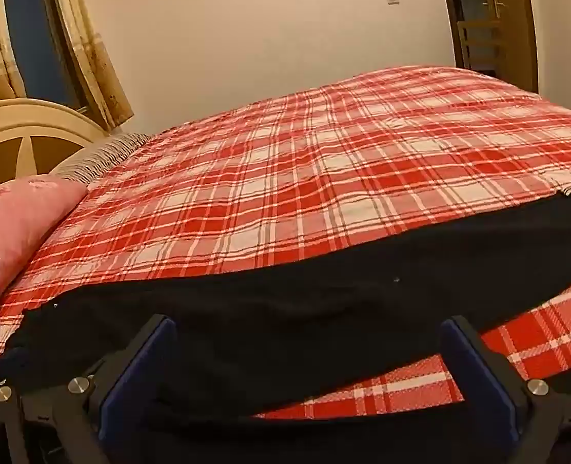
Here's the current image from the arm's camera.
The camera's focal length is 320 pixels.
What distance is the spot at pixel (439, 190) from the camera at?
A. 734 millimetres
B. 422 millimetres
B
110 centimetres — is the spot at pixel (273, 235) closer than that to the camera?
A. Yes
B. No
A
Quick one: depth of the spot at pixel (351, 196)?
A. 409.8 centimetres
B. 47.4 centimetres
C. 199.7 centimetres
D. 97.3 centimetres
B
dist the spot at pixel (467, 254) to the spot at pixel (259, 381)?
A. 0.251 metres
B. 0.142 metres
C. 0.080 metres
A
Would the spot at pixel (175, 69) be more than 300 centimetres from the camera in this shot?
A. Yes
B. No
B
